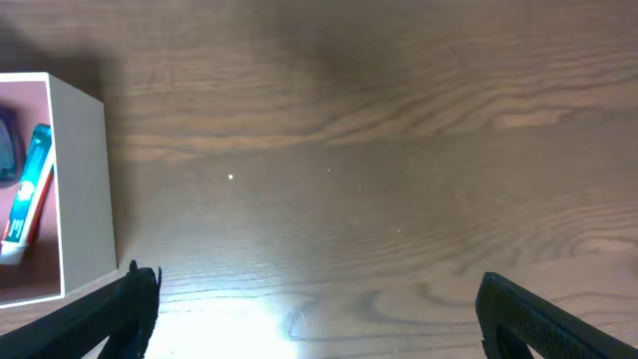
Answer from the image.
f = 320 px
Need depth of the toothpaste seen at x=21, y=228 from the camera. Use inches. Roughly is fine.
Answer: I'd estimate 13 in.
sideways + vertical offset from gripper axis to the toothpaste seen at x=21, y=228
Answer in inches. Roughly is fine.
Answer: Shift 12 in to the left and 4 in down.
